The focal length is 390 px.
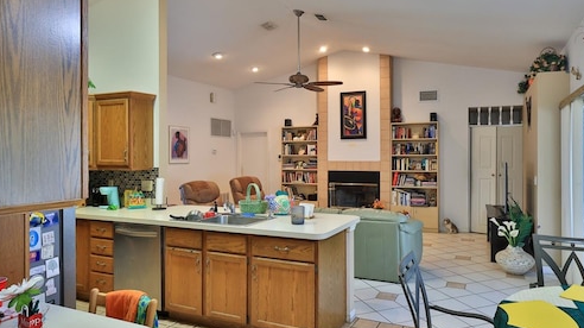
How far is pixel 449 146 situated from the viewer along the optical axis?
285 inches

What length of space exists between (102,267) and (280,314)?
187cm

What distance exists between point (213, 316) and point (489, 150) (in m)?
5.88

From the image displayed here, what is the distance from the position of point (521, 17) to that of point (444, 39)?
5.23 ft

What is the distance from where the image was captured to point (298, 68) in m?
8.44

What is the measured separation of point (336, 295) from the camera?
3037 millimetres

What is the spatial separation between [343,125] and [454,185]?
8.05 feet

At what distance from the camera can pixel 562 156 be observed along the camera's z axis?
403 cm

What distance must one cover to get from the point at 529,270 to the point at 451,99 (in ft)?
12.2

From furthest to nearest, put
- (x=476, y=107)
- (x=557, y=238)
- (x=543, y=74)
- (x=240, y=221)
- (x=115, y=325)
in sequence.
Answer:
(x=476, y=107) → (x=543, y=74) → (x=240, y=221) → (x=557, y=238) → (x=115, y=325)

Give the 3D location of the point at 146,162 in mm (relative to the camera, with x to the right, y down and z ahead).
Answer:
(-1602, -24, 4476)

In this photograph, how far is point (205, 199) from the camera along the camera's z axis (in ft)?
23.9

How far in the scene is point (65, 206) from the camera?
131cm

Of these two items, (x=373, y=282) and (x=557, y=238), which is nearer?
(x=557, y=238)

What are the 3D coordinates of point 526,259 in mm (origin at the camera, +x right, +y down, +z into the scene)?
(2667, 1087, 4239)

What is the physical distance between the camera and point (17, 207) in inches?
46.6

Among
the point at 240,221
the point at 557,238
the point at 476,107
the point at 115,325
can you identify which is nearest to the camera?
the point at 115,325

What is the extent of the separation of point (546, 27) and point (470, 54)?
1941mm

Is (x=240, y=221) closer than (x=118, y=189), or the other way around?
(x=240, y=221)

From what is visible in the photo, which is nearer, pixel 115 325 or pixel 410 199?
pixel 115 325

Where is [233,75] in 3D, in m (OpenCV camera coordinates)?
(-1.22, -1.87, 8.29)

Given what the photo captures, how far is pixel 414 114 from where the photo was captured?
750 centimetres

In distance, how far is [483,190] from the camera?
7021 millimetres
